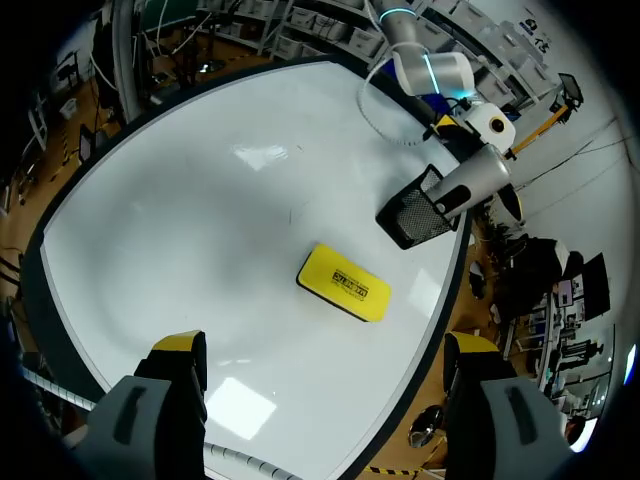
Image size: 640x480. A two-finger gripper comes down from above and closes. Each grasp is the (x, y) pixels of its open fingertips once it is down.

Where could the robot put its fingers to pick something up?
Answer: [[317, 314], [349, 257]]

